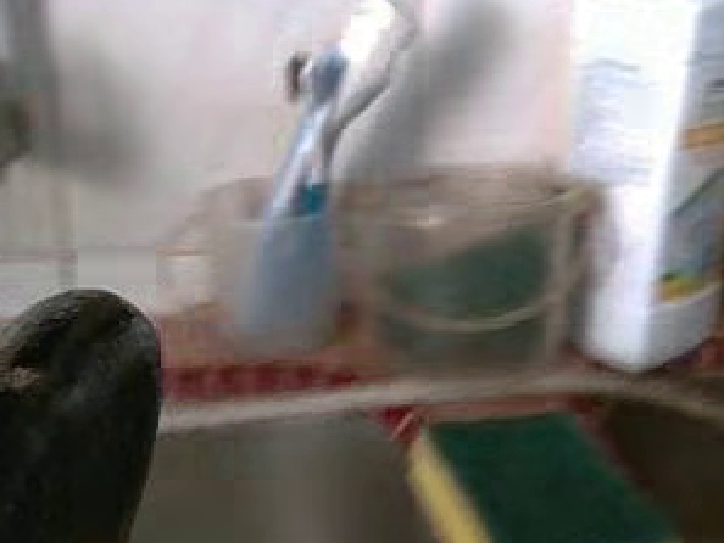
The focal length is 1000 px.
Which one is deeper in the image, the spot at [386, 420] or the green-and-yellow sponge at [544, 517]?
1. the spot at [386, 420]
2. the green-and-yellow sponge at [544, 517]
1.
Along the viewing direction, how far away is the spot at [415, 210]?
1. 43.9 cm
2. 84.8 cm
1.
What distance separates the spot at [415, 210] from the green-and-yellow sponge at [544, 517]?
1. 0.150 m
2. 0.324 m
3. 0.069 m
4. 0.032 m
1.
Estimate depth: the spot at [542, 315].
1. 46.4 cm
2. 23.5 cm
1.
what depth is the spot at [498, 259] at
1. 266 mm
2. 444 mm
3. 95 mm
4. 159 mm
2.
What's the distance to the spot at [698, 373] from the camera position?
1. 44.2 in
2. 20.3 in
2.
